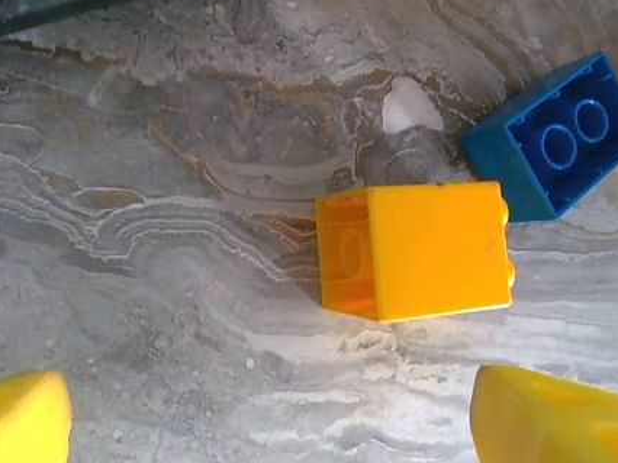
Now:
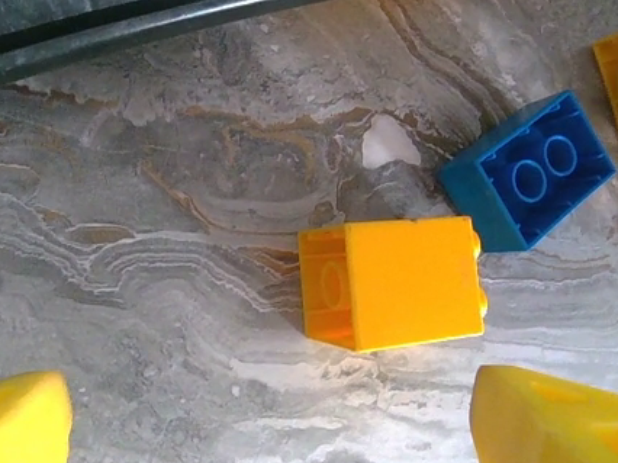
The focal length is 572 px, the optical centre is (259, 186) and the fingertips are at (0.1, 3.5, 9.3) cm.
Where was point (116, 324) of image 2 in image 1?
[126, 293]
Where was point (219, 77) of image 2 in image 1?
[233, 35]
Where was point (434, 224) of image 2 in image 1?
[462, 189]
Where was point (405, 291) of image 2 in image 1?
[430, 259]
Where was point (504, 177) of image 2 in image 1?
[532, 143]
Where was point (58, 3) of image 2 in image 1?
out of view
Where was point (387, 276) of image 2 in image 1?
[412, 243]
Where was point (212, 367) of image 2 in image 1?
[225, 339]
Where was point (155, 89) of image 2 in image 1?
[166, 46]
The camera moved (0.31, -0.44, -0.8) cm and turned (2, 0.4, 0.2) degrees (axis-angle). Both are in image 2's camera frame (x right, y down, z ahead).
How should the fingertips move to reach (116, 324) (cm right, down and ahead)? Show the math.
In image 1: (126, 293)
Lens distortion: small
With the camera's turn undone = (126, 293) rotated by (-2, -0.4, -0.2) degrees = (121, 314)
Shift in y = 314 - 324 = -10 px
Pixels from centre = 314 - 186 = 128 px
Depth = (focal length * move down - pixels from centre * move ahead) / shift = (572 * (-0.44) - 128 * (-0.8)) / (-10) = (-251.68 - (-102.4)) / (-10) = -149.28 / (-10) = 14.9 cm
Right of the camera = (x - centre x) * depth / focal length = (116 - 259) * 14.9 / 572 = -3.7 cm
Down from the camera = (y - centre y) * depth / focal length = (324 - 186) * 14.9 / 572 = 3.6 cm
Offset = (right, down, depth) - fingertips = (-3.7, 3.6, 14.9) - (0.1, 3.5, 9.3) = (-3.8, 0.1, 5.6) cm
Would closing now pinch that exact spot? no
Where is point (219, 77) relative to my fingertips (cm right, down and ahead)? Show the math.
In image 1: (233, 35)
Lens distortion: small
With the camera's turn undone = (233, 35) rotated by (-2, -0.4, -0.2) degrees = (229, 56)
Shift in y = 56 - 77 = -21 px
Pixels from centre = 56 - 186 = -130 px
Depth = (focal length * move down - pixels from centre * move ahead) / shift = (572 * (-0.44) - (-130) * (-0.8)) / (-21) = (-251.68 - 104) / (-21) = -355.68 / (-21) = 16.9 cm
Right of the camera = (x - centre x) * depth / focal length = (219 - 259) * 16.9 / 572 = -1.2 cm
Down from the camera = (y - centre y) * depth / focal length = (77 - 186) * 16.9 / 572 = -3.2 cm
Offset = (right, down, depth) - fingertips = (-1.2, -3.2, 16.9) - (0.1, 3.5, 9.3) = (-1.3, -6.7, 7.6) cm
Would closing now pinch that exact spot? no
